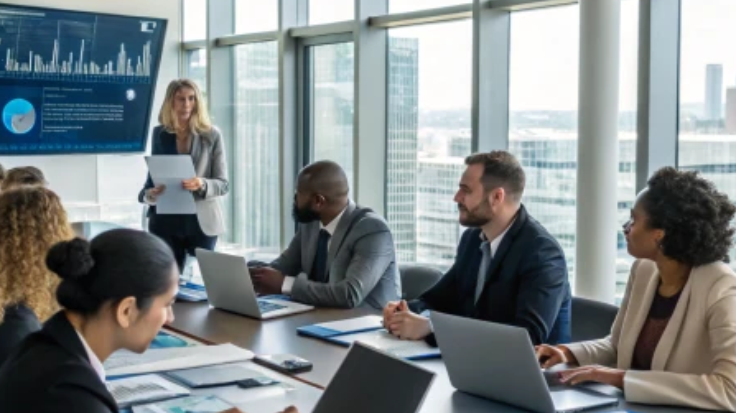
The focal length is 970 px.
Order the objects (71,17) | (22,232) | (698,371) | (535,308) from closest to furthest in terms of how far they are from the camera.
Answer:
(22,232) → (698,371) → (535,308) → (71,17)

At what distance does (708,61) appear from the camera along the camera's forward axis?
461 centimetres

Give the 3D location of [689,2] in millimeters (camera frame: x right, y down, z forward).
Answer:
(1546, -984, 4686)

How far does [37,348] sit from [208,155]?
3796 mm

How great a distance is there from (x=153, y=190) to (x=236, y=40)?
2.46 m

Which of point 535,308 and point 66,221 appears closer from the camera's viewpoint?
point 66,221

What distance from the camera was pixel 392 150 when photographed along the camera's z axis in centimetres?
648

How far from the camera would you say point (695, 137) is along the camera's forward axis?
15.4 feet

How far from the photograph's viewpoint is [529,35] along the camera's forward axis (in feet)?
18.0

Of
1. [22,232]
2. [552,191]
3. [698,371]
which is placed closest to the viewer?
[22,232]

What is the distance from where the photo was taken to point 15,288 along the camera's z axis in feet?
7.09

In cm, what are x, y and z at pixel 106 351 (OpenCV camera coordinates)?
(-50, 27, 183)

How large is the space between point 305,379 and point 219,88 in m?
5.32

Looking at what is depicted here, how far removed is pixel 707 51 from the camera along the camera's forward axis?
4.62 meters

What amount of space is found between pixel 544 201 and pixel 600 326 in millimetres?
2158

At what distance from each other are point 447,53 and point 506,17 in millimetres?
519

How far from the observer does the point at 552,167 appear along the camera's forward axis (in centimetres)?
535

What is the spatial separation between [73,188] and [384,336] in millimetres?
4538

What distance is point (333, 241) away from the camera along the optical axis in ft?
13.6

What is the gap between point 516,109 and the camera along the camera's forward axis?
5603 mm

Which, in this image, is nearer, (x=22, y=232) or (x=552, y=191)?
(x=22, y=232)

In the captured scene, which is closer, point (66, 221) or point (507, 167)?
point (66, 221)

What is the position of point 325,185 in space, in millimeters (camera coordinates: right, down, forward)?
(-182, -91, 4113)
